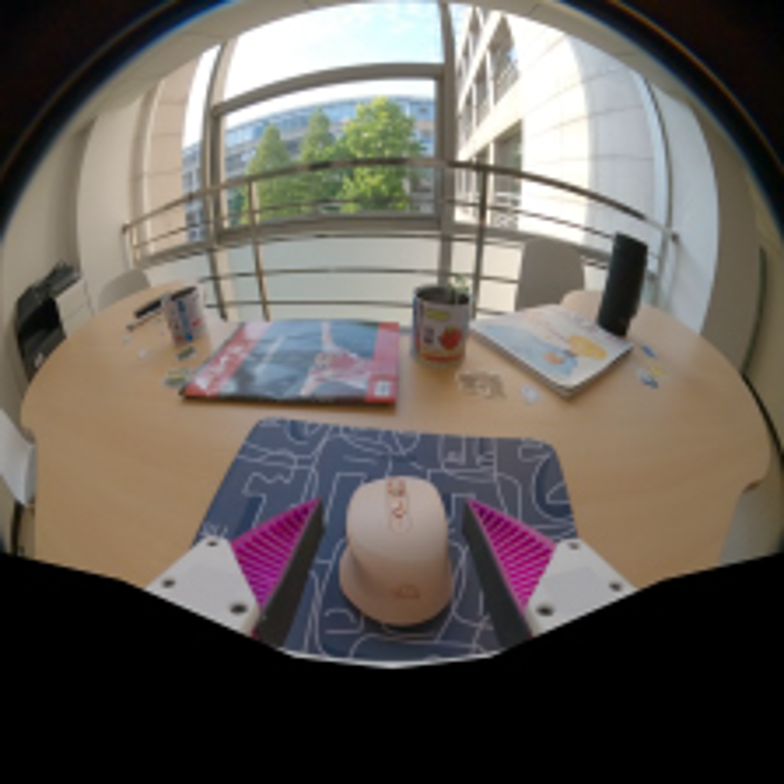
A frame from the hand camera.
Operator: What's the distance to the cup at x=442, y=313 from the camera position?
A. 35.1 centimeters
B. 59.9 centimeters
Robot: A.
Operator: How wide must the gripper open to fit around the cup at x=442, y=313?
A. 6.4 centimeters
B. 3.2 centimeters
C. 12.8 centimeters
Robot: A.
